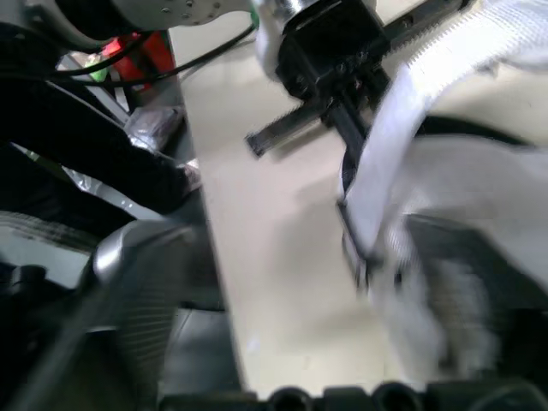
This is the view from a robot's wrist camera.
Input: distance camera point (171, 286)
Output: 8.9 centimetres
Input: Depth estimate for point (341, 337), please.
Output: 16.2 centimetres
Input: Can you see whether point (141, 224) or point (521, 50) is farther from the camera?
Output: Point (141, 224)
